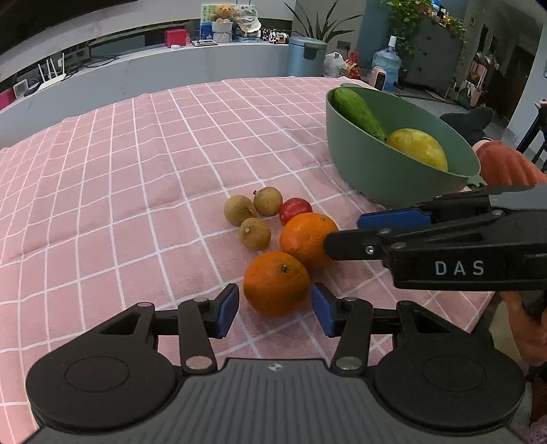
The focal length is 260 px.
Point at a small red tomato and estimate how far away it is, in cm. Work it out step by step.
Position in the image: (295, 205)
Edges: (279, 215), (308, 202)
Apparent size = √((308 − 279)² + (215 − 202)²) = 32 px
Actual size ≈ 2.7 cm
Distance from the camera = focal length × actual size / apparent size = 260 × 2.7 / 32 = 21.9 cm
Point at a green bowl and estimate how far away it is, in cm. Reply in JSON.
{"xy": [382, 173], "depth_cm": 21.0}
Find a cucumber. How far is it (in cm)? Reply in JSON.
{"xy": [348, 102], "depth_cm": 25.4}
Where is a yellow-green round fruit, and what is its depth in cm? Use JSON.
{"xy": [416, 144], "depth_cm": 18.8}
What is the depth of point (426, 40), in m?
1.762
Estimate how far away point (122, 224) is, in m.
0.204
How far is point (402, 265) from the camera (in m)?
0.099
